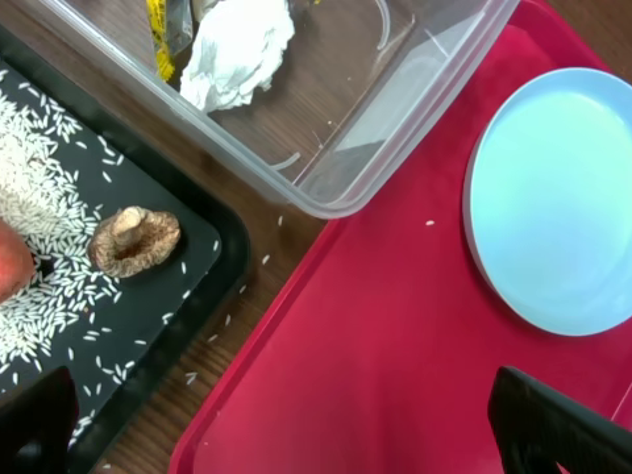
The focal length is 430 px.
Q: In the approach direction, what's the distance between the fingertips and the pale blue plate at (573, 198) in mm?
A: 226 mm.
Q: Would a 90 mm advance of the TCP along its approach vector fall short of the black tray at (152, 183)? Yes or no?
A: Yes.
Q: lateral offset of the pale blue plate from the gripper fingers in mm?
A: 214 mm right.
Q: Which side of the fingers is the black tray on, and how far over in mm?
A: 76 mm left.
